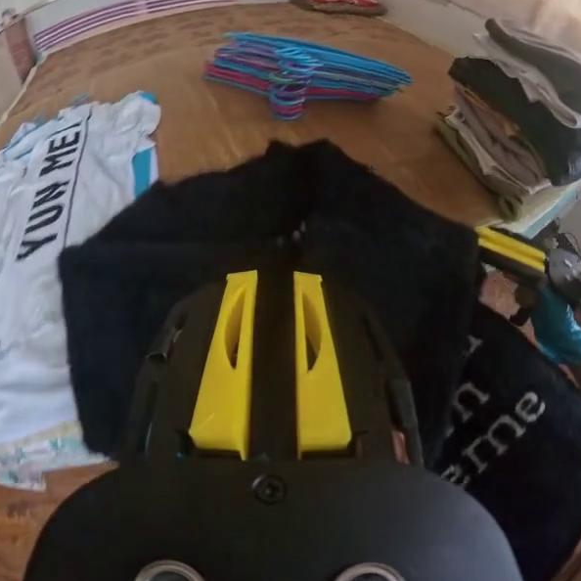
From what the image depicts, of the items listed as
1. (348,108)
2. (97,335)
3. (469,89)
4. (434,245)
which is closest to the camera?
(97,335)

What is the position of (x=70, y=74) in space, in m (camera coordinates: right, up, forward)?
(-0.912, 0.879, 0.687)

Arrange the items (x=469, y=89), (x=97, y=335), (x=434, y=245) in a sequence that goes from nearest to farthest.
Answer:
(x=97, y=335) → (x=434, y=245) → (x=469, y=89)

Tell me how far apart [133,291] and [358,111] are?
641 mm

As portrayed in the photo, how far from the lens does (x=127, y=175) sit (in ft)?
1.36

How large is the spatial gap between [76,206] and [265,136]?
0.38 metres

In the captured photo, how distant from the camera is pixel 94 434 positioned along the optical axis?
0.780 ft

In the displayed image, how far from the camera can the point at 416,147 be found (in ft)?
1.79

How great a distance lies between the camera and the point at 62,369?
0.27 meters

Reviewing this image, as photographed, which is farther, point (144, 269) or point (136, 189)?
point (136, 189)

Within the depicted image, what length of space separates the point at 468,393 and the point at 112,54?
1592 mm

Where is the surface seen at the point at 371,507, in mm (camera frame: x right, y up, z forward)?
(17, -45, 46)

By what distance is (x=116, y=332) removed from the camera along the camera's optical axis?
0.26 meters

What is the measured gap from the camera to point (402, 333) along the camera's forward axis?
299mm

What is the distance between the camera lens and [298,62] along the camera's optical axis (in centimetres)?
40.1

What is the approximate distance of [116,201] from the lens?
39.1 cm

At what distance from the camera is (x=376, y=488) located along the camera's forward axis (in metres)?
0.05

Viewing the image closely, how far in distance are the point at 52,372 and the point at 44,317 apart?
0.277 ft

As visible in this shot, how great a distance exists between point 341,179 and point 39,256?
506 mm

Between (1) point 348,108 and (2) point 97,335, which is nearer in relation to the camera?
(2) point 97,335

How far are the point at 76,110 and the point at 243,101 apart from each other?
459 millimetres

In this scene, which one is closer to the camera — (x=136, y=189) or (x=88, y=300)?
(x=88, y=300)

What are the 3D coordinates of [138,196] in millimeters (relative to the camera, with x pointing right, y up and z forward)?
(-253, 154, 399)
